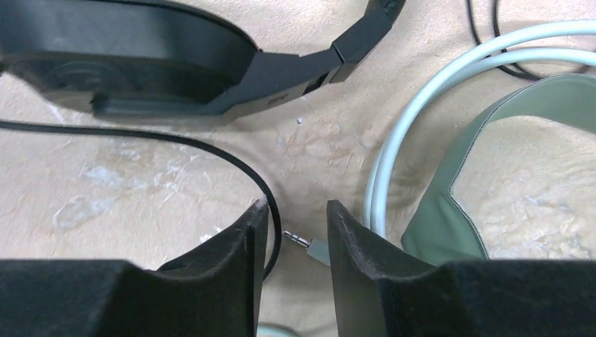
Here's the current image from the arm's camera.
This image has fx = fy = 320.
the spot at pixel (363, 11) depth from viewpoint (m) = 0.16
the spot at pixel (73, 182) depth from viewpoint (m) = 0.16
the spot at pixel (4, 27) depth from viewpoint (m) = 0.08
